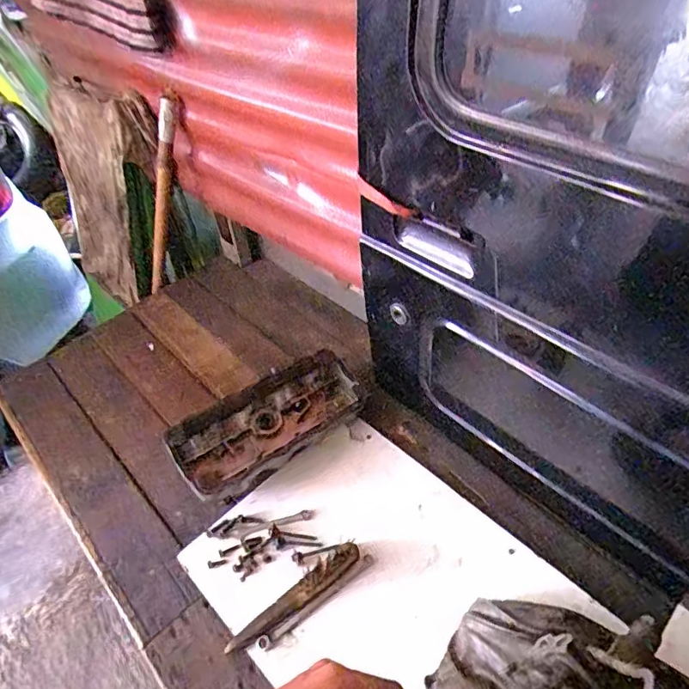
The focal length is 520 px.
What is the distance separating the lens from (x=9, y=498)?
1623 millimetres

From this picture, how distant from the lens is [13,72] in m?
2.04

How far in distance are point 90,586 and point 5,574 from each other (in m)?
0.35

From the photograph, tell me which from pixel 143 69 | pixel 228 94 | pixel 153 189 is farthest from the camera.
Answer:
pixel 153 189

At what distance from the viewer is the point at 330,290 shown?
1071 millimetres

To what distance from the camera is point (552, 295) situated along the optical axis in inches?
22.66

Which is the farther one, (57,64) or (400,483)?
(57,64)

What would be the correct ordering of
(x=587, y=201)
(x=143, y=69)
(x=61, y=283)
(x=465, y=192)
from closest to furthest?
(x=587, y=201), (x=465, y=192), (x=143, y=69), (x=61, y=283)

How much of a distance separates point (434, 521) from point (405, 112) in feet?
1.83

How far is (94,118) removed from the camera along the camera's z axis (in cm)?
107.2

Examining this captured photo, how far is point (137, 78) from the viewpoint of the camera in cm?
107.2

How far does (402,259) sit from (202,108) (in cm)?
53.2

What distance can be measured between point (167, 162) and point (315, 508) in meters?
0.80

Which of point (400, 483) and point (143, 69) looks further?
point (143, 69)

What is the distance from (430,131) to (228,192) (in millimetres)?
620

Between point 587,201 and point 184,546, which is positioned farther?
point 184,546

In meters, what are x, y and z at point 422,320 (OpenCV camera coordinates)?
(0.112, -0.034, 0.753)

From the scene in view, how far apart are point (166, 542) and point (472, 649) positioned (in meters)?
0.45

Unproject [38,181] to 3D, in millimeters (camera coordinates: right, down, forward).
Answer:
(-1345, -715, 2292)

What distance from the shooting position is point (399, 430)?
87.2cm

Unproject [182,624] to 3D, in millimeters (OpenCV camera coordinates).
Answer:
(-216, 375, 697)

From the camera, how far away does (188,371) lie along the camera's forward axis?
3.427 feet

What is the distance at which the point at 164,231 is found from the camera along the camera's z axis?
130.7 centimetres
